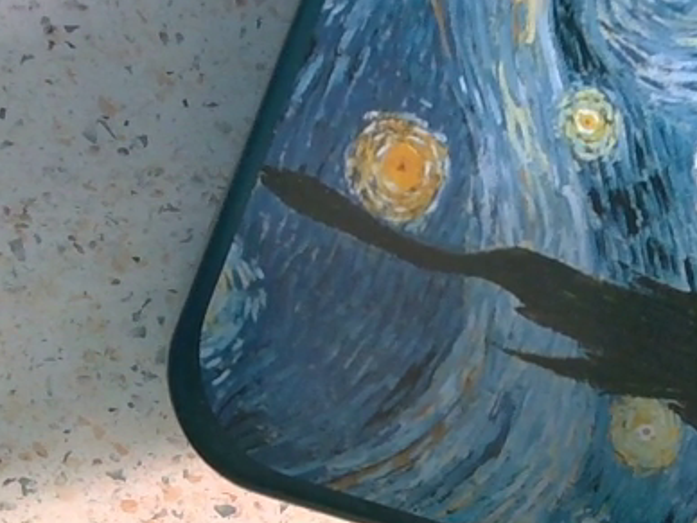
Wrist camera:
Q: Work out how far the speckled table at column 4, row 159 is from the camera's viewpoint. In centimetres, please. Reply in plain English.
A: Roughly 14.3 centimeters.
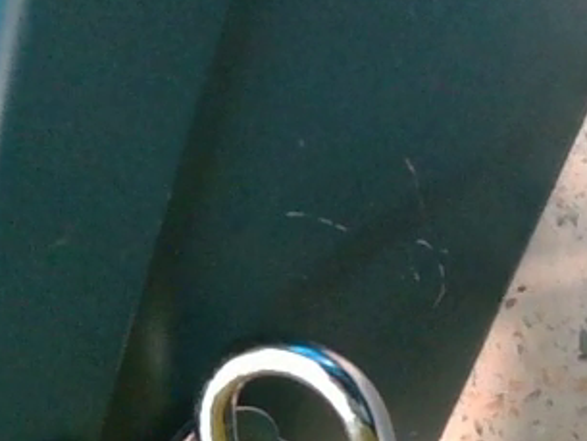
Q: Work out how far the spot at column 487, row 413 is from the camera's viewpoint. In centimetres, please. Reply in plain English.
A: Roughly 10.6 centimeters.
